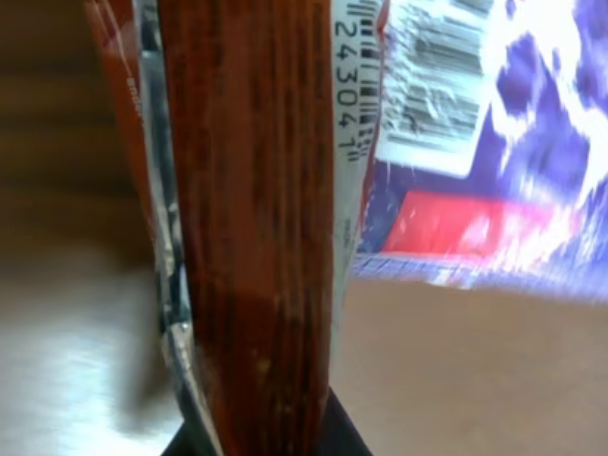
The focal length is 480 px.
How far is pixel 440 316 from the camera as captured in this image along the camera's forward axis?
0.523ft

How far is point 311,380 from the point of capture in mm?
69

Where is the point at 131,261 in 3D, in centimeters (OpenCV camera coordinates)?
(-4.3, 0.8, 11.7)

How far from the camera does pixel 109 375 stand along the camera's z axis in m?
0.120

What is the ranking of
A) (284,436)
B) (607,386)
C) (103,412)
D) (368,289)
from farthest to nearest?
(607,386) > (368,289) > (103,412) > (284,436)

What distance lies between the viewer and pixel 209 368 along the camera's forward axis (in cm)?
6.9

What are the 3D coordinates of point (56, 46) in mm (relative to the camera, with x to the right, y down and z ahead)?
(-55, -40, 101)

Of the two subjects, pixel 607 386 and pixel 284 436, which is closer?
pixel 284 436

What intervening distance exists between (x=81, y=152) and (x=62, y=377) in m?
0.057

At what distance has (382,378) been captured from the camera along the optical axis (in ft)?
0.510

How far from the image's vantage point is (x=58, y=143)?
10.5 cm

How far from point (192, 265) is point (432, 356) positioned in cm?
11.4

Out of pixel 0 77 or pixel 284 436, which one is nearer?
pixel 284 436

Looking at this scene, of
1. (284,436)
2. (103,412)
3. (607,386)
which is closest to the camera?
(284,436)

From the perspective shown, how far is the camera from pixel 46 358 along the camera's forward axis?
11.3 cm

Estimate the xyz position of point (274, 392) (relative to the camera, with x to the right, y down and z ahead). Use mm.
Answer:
(-4, 23, 68)

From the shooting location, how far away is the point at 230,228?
0.072 metres

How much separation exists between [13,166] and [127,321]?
0.046 m

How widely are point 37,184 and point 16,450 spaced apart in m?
0.068

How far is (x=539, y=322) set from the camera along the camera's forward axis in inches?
6.96

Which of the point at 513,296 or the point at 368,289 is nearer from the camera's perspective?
the point at 368,289

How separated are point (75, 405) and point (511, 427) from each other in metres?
0.152

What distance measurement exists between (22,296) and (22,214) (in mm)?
20
